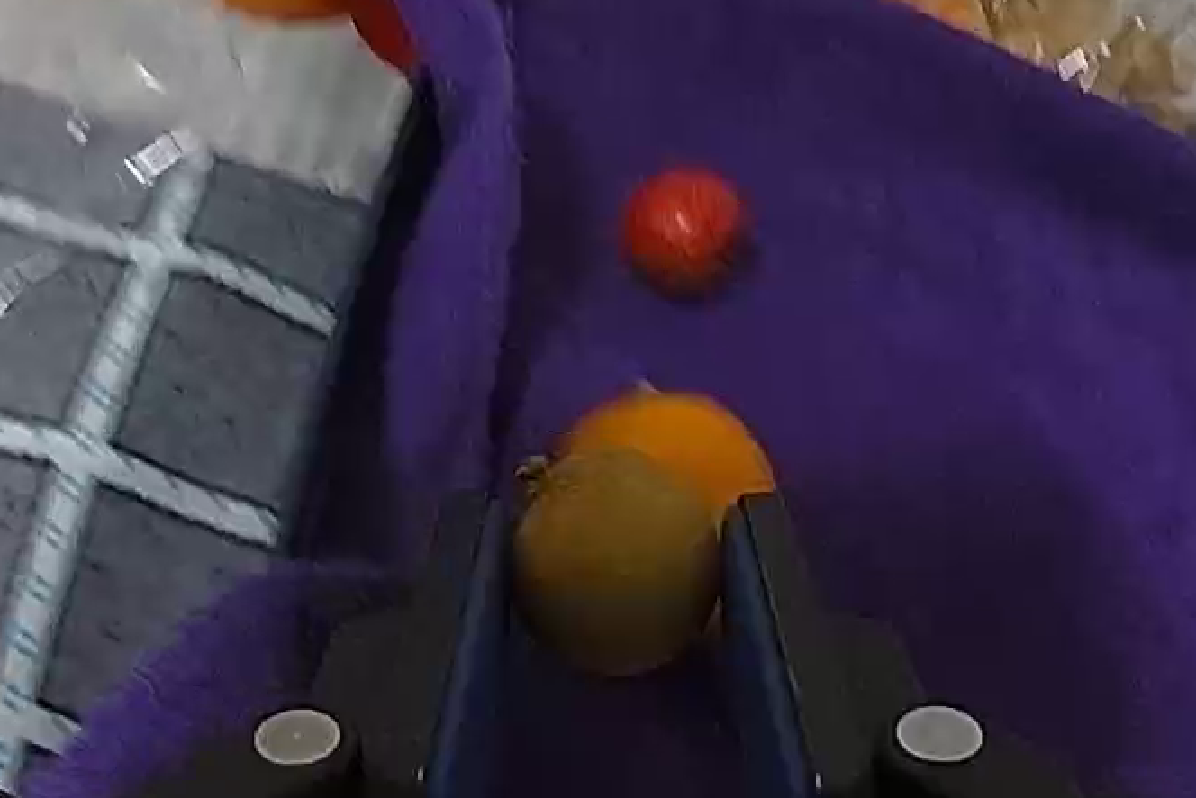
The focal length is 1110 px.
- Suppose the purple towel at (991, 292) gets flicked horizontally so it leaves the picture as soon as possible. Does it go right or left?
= right
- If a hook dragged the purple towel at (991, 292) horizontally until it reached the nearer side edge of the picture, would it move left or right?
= right
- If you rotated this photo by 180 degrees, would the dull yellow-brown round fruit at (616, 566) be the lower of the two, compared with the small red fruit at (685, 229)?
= no
